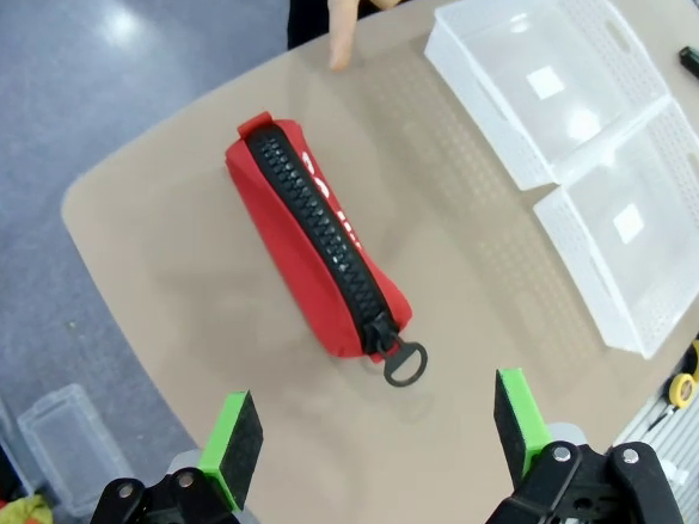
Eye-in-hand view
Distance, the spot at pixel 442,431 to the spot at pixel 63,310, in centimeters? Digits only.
127.2
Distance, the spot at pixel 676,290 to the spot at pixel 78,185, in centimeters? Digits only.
69.7
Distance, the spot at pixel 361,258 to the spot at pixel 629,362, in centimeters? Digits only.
39.9
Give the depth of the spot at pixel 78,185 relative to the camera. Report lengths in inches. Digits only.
14.7
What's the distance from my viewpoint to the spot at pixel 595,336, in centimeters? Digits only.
45.3
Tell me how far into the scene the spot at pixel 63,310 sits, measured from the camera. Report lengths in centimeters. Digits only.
117.8
